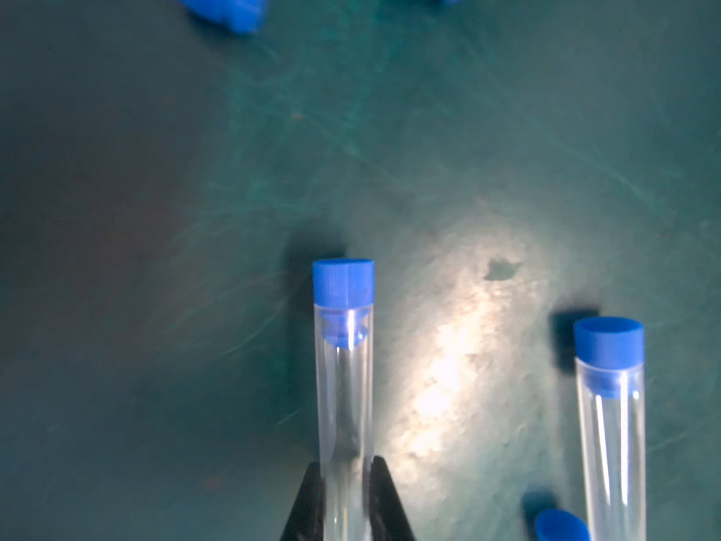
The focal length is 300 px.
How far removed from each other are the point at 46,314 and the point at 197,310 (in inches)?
1.70

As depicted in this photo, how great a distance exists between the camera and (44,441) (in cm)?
8.9

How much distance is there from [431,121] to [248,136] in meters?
0.049

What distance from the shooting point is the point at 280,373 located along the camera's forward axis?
0.092 m

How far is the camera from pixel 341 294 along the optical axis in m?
0.079

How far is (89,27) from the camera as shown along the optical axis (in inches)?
2.86

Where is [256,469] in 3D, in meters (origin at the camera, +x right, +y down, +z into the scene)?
(-0.035, 0.062, 0.097)

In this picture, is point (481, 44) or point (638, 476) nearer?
point (481, 44)

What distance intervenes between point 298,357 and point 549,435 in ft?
0.292

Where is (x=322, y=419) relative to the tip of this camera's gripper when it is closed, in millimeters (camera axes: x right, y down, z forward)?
(-7, -11, -2)

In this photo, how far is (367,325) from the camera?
0.086 m

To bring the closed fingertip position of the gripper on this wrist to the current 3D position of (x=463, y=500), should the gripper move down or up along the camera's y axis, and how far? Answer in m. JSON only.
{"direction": "down", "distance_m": 0.023}

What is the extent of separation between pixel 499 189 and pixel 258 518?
0.417ft

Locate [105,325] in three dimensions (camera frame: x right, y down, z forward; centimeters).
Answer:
(-7.5, 1.5, 8.5)

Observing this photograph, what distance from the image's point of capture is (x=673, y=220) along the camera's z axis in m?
0.095

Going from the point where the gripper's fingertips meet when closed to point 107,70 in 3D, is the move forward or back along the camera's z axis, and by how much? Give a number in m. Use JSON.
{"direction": "back", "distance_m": 0.019}

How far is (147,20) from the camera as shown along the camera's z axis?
73 millimetres

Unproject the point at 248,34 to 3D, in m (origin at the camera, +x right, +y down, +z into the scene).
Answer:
(-0.028, -0.055, 0.076)

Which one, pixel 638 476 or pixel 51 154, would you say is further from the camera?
pixel 638 476

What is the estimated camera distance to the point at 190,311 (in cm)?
8.6

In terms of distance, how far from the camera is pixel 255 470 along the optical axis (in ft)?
0.320

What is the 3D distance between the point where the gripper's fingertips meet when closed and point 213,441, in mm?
43

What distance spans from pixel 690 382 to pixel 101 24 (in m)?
0.199

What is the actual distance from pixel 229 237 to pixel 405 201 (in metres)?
0.051
